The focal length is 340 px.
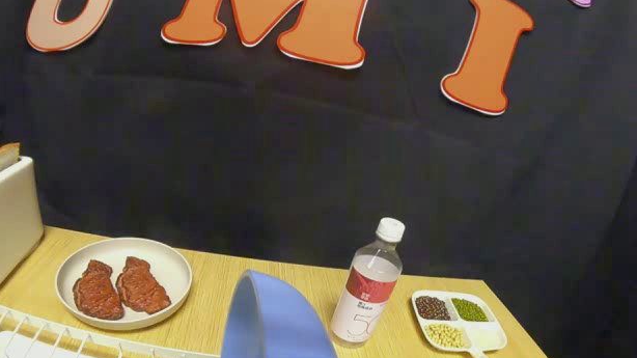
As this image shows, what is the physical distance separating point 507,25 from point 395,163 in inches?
15.52

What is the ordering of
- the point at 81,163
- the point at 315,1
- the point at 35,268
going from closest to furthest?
the point at 35,268
the point at 315,1
the point at 81,163

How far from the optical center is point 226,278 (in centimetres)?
48.2

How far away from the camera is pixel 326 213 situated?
612 mm

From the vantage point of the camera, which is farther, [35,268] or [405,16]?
[405,16]

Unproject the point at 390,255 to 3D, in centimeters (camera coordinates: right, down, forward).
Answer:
(7.7, 9.2, 34.6)

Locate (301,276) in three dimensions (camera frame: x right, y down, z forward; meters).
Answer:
(-0.029, 0.182, 0.536)

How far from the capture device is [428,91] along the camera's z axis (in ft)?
1.81

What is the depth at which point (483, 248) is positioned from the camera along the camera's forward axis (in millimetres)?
656

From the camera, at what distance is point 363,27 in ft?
1.69

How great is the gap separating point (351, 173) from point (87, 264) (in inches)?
18.11

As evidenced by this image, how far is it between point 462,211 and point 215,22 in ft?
1.97

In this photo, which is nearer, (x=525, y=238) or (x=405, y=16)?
(x=405, y=16)

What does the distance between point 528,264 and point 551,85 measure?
455 mm

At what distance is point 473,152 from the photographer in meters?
0.59

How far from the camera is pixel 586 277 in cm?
61.0

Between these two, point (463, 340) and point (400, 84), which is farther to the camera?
point (400, 84)

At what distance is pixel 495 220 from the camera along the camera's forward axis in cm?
63.7

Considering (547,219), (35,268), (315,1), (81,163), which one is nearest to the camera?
(35,268)

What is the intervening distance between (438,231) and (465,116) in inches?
10.30

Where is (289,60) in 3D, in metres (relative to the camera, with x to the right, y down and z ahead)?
(-0.046, -0.225, 0.528)

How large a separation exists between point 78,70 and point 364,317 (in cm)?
68.9

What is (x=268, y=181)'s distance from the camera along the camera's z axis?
1.929 feet
